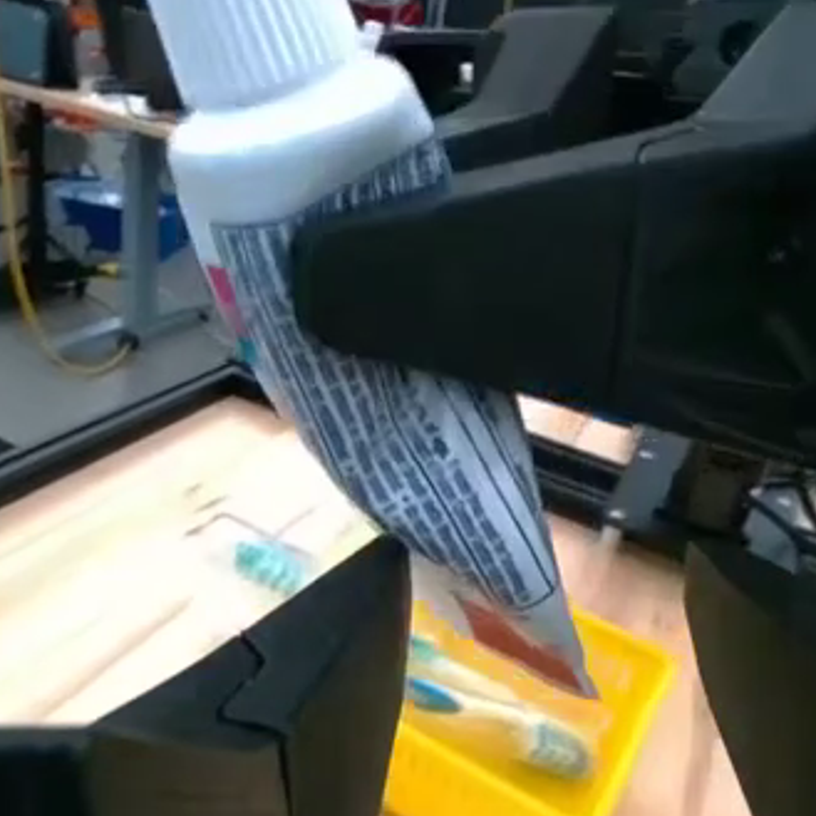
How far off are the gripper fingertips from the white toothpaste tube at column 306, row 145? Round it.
Approximately 6 cm
